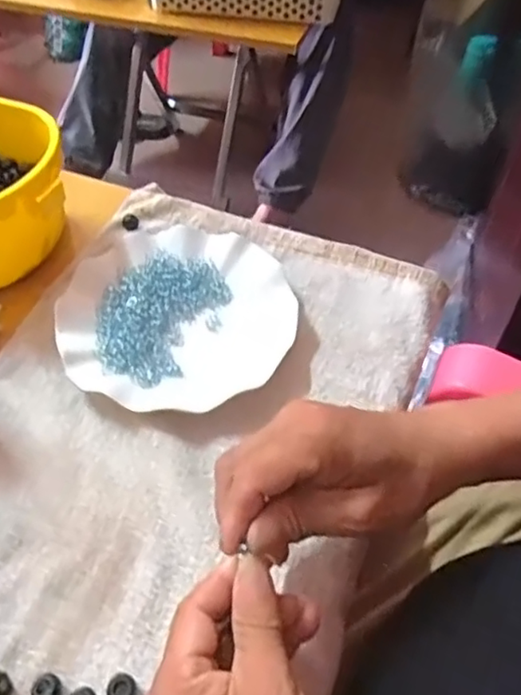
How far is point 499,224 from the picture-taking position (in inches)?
44.68

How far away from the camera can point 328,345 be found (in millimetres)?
494

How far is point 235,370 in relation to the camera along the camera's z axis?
0.451 m

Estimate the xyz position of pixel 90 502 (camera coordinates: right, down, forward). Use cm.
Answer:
(-11.2, 10.2, 40.3)

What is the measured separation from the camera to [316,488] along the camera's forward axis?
316mm

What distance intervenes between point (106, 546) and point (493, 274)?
3.110 ft

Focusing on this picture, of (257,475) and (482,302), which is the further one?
(482,302)

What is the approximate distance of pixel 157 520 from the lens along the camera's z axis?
1.301ft

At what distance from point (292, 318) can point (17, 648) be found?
0.281 metres

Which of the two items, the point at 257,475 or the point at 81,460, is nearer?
the point at 257,475

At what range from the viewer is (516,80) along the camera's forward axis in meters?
1.231

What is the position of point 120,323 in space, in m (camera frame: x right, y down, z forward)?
(-0.110, -0.019, 0.471)

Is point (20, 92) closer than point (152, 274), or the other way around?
point (152, 274)

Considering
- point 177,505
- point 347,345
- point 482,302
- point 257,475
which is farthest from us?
point 482,302

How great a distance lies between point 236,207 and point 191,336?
86.2cm

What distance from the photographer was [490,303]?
1127 millimetres

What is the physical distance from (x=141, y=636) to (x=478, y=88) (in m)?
1.248

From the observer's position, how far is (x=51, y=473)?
0.414 m

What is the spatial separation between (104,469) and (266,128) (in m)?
0.962

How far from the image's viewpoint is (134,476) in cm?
41.4

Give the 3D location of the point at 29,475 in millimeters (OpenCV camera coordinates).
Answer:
(-158, 87, 411)

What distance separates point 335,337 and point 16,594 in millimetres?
292

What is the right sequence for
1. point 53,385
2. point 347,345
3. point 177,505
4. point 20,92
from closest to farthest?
point 177,505 → point 53,385 → point 347,345 → point 20,92
